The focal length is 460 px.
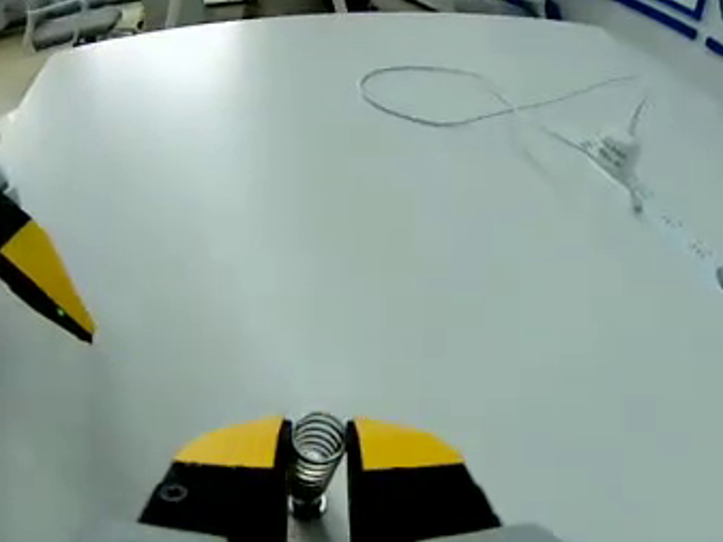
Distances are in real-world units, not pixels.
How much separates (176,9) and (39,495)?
6.735 feet

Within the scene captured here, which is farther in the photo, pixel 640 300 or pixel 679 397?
pixel 640 300

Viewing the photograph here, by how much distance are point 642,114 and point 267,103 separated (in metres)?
0.50

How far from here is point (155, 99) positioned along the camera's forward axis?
0.42m

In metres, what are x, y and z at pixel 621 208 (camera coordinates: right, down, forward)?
(0.232, -0.047, 0.352)

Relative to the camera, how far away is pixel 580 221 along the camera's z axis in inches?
13.07

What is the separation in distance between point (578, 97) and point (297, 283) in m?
0.48

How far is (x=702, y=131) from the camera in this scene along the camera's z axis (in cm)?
51.6

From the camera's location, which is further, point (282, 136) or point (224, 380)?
point (282, 136)

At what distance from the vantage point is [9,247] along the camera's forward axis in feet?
0.41

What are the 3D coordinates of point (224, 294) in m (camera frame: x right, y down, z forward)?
(-0.079, 0.015, 0.254)

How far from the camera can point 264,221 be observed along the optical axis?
300mm

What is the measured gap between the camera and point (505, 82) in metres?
0.52

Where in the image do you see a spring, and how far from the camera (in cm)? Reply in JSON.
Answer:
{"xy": [318, 463], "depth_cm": 11.9}

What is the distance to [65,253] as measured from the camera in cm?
25.8

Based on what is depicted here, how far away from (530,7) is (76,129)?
255.9 cm

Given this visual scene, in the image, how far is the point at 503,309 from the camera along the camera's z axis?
265 mm

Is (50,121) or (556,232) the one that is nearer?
(556,232)
